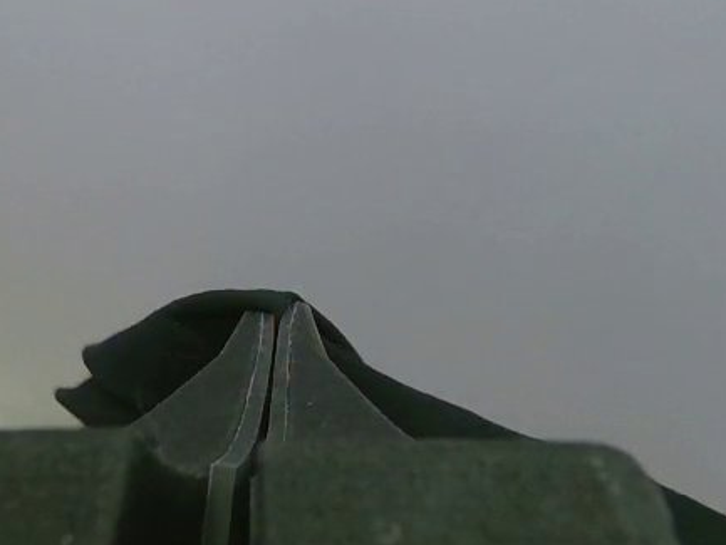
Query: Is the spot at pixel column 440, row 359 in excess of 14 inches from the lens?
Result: yes
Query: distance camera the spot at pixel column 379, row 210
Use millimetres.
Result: That's 427 millimetres.
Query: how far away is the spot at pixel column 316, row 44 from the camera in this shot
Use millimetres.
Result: The depth is 364 millimetres.
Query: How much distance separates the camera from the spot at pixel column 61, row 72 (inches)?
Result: The camera is 14.7 inches from the spot at pixel column 61, row 72.
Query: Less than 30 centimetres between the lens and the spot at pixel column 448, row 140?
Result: no
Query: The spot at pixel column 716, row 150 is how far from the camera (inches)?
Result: Roughly 15.9 inches.
